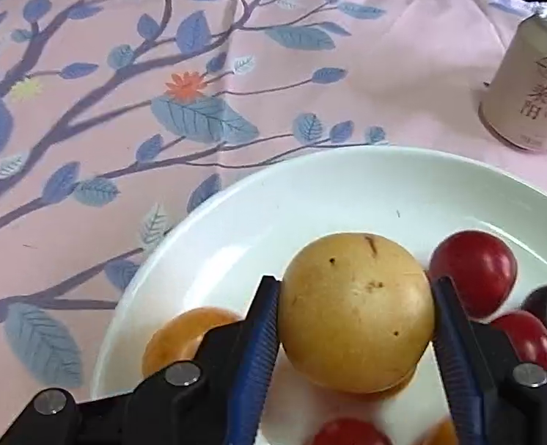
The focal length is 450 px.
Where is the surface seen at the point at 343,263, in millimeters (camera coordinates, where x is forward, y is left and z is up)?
(110, -17, -10)

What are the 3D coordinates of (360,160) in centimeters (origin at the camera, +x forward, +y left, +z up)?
(20.5, -4.0, 2.9)

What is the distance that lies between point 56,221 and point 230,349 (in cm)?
14.9

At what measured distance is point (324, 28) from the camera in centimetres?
32.7

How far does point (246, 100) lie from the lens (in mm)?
268

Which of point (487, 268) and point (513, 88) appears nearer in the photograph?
point (487, 268)

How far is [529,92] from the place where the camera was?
246mm

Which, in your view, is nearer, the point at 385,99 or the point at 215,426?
the point at 215,426

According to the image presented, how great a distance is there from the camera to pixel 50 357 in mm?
166

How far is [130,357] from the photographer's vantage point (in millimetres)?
140

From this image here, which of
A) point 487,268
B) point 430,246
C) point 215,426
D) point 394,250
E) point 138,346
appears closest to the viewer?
point 215,426

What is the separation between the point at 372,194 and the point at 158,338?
4.71 inches

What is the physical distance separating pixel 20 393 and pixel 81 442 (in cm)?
11.0

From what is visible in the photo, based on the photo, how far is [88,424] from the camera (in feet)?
0.25

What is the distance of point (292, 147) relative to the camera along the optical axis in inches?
9.79

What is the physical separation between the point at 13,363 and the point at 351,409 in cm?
13.9

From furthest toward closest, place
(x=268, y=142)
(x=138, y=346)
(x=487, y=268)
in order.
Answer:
1. (x=268, y=142)
2. (x=487, y=268)
3. (x=138, y=346)

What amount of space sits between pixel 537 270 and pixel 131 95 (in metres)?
0.25

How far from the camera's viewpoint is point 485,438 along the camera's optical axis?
0.07 metres

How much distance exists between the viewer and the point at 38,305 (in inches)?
7.01

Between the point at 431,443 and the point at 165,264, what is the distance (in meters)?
0.11

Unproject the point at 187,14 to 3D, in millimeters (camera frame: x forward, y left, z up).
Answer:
(314, 71, 155)
